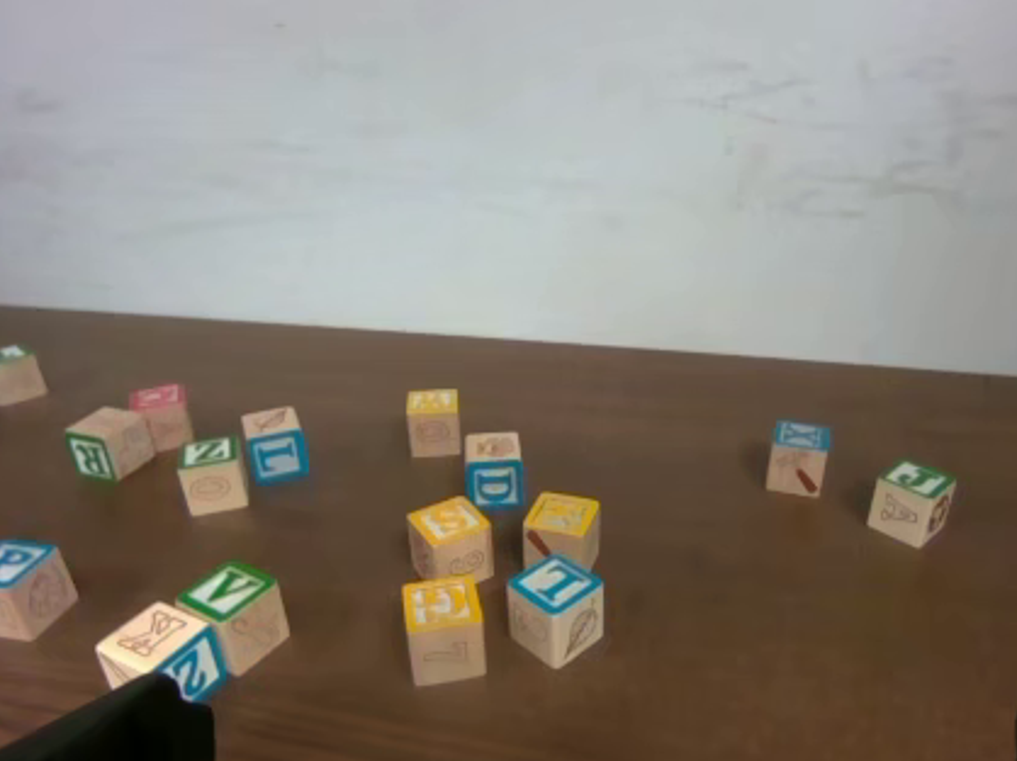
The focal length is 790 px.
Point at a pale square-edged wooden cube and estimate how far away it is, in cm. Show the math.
Pixel: (237, 599)
Edge pixels: (212, 575), (272, 648)
Apparent size = sqrt((272 - 212)**2 + (648 - 575)**2) = 94 px
True size ~ 4.1 cm
Depth = focal length * true size / apparent size = 790 * 4.1 / 94 = 34.5 cm
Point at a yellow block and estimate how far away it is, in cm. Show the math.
Pixel: (439, 599)
Edge pixels: (405, 608), (478, 598)
Apparent size = sqrt((478 - 405)**2 + (608 - 598)**2) = 74 px
True size ~ 3.0 cm
Depth = focal length * true size / apparent size = 790 * 3.0 / 74 = 32.0 cm
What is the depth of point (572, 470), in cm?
47.3
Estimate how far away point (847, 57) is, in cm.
50.6
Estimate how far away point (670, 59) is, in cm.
52.5
